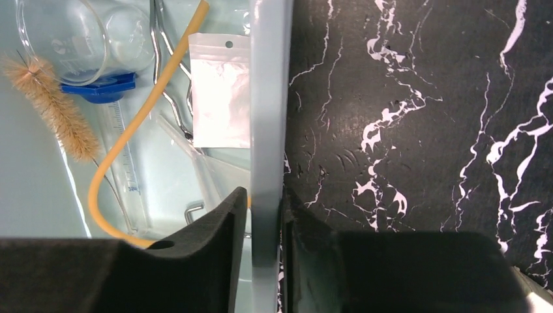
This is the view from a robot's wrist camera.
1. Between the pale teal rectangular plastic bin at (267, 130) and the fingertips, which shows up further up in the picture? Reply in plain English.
The pale teal rectangular plastic bin at (267, 130) is further up in the picture.
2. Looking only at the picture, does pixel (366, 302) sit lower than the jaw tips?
Yes.
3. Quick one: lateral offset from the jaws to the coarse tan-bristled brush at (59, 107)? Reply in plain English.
Close to 15.8 cm left.
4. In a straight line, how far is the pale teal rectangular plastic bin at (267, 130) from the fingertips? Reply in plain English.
5.5 cm away.
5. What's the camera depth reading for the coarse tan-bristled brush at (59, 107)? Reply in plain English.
The depth is 21.4 cm.
